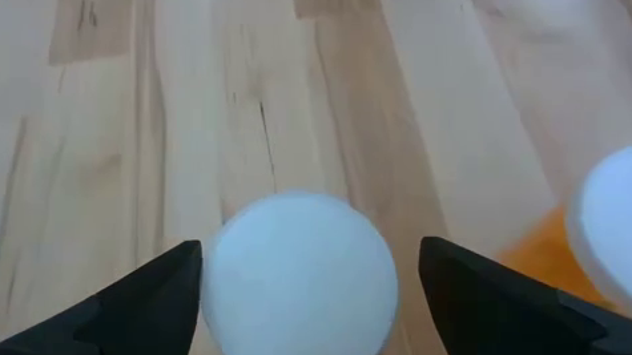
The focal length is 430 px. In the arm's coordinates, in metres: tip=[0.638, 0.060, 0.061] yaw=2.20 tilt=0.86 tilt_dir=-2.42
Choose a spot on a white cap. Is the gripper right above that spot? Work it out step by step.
White cap: at (298, 271)
Spot straight below the gripper: (308, 257)
Offset right in the picture ≈ -0.003 m
Offset up in the picture ≈ -0.007 m
Picture right, in the arm's axes = (cos(yaw), sin(yaw)) = (cos(2.20), sin(2.20)) = (-0.589, 0.808)
Picture up, in the arm's axes = (-sin(yaw), cos(yaw)) = (-0.808, -0.589)
Move = offset right * picture right + offset up * picture up = -0.003 * (-0.589, 0.808) + (-0.007) * (-0.808, -0.589) = (0.007, 0.002) m
Goal = tip + move = (0.638, 0.060) + (0.007, 0.002) = (0.645, 0.062) m
Distance to move = sqrt(0.007^2 + 0.002^2) = 0.007 m
Lined up (within 0.02 m)? 0.007 < 0.02, so yes
